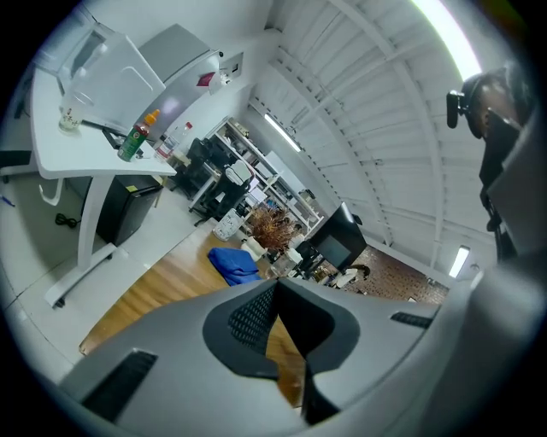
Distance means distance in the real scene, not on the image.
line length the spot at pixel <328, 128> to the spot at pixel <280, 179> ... 2.00 meters.
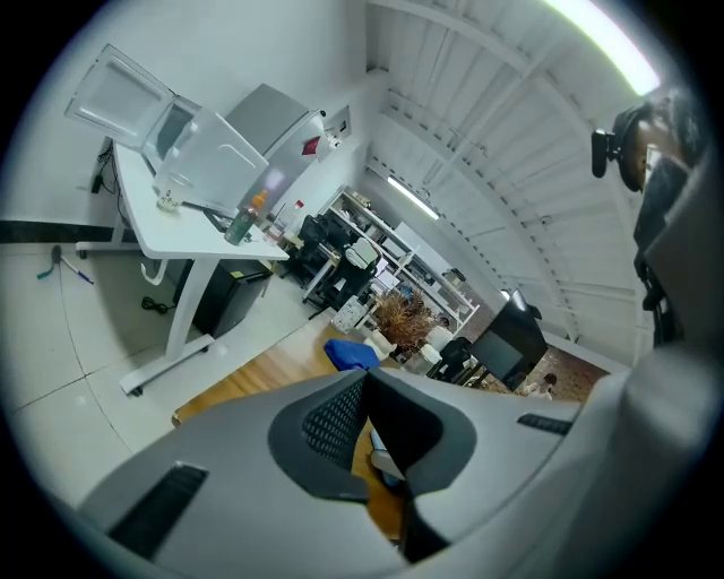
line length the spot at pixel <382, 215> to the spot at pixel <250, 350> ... 3.64 meters.
